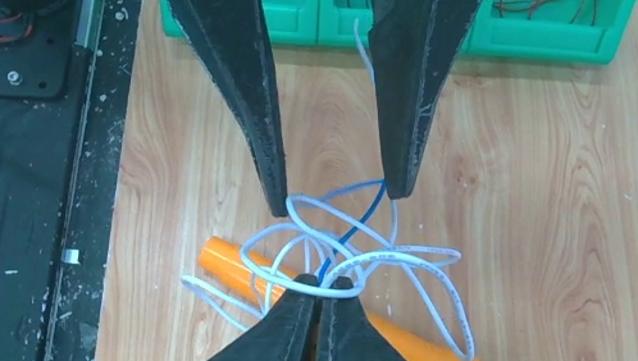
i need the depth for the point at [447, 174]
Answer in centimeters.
44.1 centimetres
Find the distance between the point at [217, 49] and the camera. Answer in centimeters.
13.0 centimetres
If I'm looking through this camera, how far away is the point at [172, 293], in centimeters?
40.2 centimetres
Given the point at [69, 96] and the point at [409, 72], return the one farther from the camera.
The point at [69, 96]
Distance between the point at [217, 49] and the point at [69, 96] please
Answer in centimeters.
37.0 centimetres
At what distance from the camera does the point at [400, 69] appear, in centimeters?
15.8 centimetres
